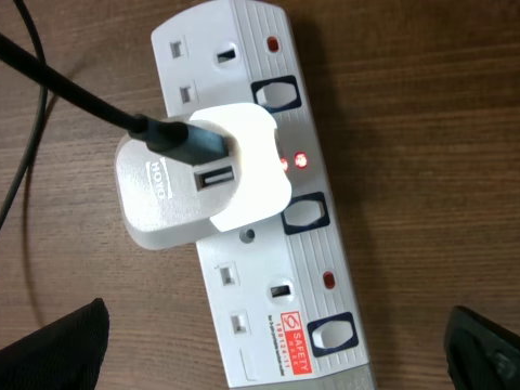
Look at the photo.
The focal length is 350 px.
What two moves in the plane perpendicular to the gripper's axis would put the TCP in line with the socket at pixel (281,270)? Right by 0.2 cm, down by 2.3 cm.
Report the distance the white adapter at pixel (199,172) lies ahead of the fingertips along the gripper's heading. Roughly 4.6 cm.
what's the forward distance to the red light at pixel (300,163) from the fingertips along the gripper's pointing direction Roughly 7.6 cm.
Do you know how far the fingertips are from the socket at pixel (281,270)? Roughly 6.0 cm.
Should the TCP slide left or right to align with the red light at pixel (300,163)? Right.
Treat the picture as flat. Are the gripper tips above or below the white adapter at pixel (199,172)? Below.
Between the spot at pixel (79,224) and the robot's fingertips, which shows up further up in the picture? The spot at pixel (79,224).
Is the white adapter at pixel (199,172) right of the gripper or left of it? Left.
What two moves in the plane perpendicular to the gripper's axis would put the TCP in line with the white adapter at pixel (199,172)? Left by 2.8 cm, up by 2.6 cm.
